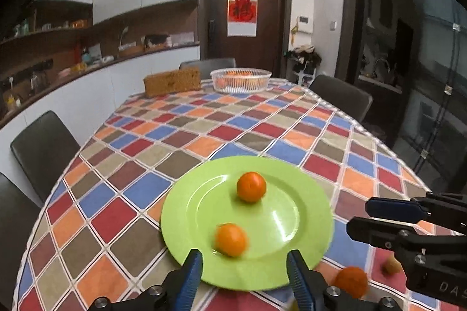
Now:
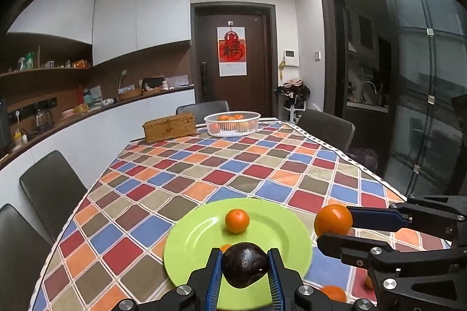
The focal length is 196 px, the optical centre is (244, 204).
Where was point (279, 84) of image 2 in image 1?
[290, 48]
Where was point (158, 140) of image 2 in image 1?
[159, 94]
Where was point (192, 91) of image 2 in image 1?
[197, 49]
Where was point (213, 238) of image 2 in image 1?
[218, 202]
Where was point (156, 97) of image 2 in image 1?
[158, 53]
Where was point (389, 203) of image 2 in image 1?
[404, 183]
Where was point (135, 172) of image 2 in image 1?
[132, 126]
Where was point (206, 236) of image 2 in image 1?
[210, 198]
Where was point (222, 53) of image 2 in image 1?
[232, 13]
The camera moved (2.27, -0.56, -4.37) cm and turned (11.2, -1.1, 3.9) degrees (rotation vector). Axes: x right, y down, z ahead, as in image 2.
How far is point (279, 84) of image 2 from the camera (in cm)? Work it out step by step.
Match in image 1: (290, 48)
Lens distortion: too large to triangulate
Depth ≈ 200.6 cm
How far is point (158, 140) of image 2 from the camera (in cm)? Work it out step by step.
Match in image 1: (159, 94)
Lens distortion: too large to triangulate
Depth ≈ 83.3 cm
